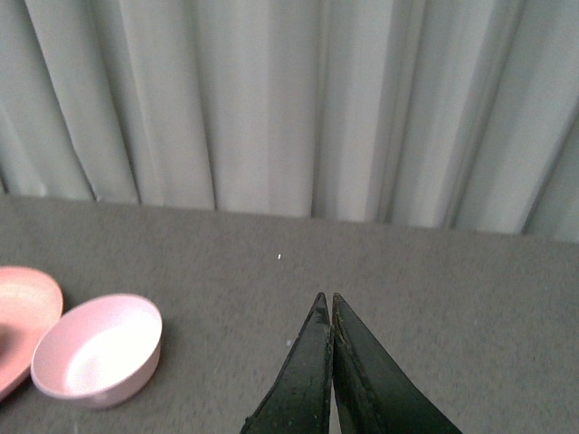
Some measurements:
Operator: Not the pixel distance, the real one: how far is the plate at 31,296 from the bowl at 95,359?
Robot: ~14.6 cm.
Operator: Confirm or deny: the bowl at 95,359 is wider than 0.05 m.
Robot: Yes.
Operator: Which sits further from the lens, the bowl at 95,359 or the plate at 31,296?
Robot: The plate.
